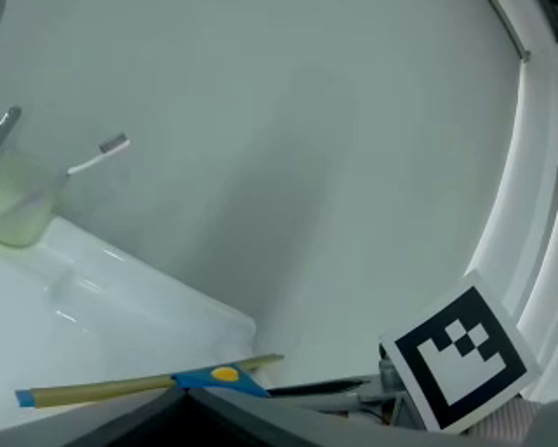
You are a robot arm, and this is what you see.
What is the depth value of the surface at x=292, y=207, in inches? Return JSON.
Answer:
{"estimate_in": 22.0}
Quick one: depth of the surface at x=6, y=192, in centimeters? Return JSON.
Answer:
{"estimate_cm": 16.8}
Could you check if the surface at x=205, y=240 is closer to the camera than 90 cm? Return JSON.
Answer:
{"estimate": true}
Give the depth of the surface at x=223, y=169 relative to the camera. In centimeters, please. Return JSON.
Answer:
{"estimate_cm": 48.2}
